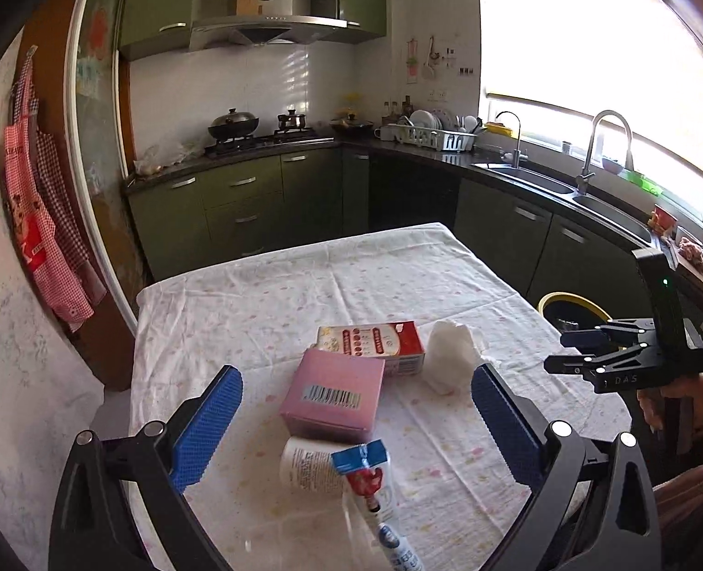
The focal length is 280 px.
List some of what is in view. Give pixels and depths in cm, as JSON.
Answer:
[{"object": "pink box", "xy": [333, 398], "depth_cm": 22.3}, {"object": "white bottle", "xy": [305, 467], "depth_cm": 18.1}, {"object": "cloth-covered table", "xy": [310, 292], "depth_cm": 43.6}, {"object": "sink", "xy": [563, 186], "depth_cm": 92.2}, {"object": "crumpled white tissue", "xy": [448, 356], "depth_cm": 29.0}]

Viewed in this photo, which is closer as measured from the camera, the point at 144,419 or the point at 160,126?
the point at 144,419

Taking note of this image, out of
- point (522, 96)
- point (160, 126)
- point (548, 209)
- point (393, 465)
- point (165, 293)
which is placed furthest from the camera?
point (160, 126)

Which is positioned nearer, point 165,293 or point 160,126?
point 165,293

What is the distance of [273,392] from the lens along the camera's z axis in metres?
0.29

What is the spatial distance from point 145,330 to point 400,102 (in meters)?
1.97

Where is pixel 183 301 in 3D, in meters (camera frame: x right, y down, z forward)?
(-0.270, 0.024, 0.397)

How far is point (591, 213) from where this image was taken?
635 millimetres

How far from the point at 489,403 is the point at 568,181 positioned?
1.46 metres

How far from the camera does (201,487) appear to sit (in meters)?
0.19

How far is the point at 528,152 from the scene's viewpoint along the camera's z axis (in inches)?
45.21

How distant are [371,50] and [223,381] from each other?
2364mm

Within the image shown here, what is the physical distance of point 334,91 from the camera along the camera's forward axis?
183.2 cm

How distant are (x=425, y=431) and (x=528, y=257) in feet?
2.81

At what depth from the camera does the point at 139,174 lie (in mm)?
1176

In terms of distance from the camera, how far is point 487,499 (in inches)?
7.06

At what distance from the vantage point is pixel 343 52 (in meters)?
1.68

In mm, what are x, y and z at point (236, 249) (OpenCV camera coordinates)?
(-672, -213, 1554)
